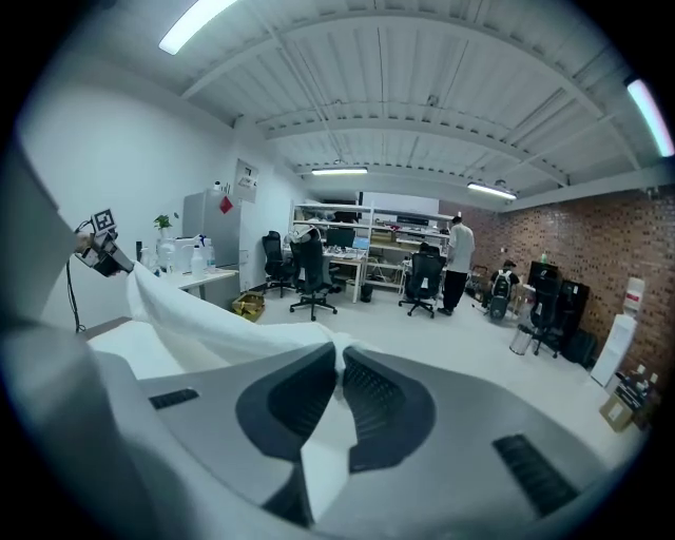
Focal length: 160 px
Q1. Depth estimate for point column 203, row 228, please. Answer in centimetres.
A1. 127.1

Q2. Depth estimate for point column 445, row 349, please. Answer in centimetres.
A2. 150.7

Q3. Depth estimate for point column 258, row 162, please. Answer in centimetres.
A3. 213.7

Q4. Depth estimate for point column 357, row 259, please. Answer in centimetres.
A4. 264.3

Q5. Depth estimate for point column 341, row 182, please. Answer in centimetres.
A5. 379.3

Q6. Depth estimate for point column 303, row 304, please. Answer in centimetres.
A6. 219.4

